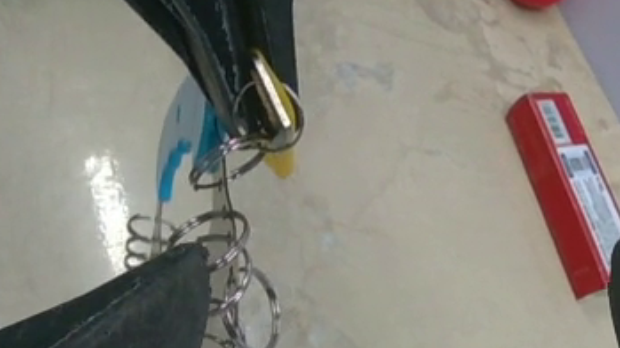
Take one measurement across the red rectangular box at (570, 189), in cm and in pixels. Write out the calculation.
Actual span ≈ 6.1 cm
Edge pixels: (538, 202), (602, 177)
Apparent span = √((602 - 538)² + (202 - 177)²) = 69 px
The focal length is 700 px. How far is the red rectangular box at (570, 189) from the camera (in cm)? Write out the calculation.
Depth = focal length × actual span / apparent span = 700 × 6.1 / 69 = 61.9 cm
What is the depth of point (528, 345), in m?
0.567
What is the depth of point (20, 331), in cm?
9.4
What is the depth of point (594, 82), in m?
0.740
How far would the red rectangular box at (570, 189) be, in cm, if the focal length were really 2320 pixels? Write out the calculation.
Depth = focal length × actual span / apparent span = 2320 × 6.1 / 69 = 205.1 cm
